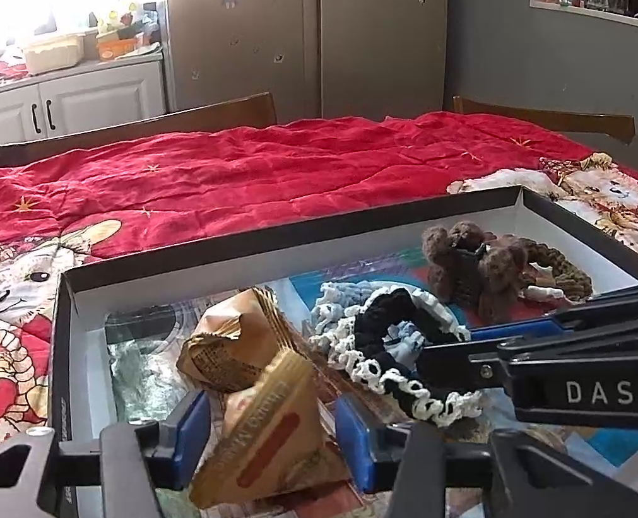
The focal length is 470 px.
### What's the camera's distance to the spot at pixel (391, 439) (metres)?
around 0.105m

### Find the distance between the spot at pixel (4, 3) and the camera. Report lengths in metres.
around 1.523m

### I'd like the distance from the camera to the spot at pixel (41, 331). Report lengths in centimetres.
around 23.5cm

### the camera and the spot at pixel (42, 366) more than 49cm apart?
nope

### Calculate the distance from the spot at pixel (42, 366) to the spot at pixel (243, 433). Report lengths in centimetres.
around 14.3cm

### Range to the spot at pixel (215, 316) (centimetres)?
around 18.6cm

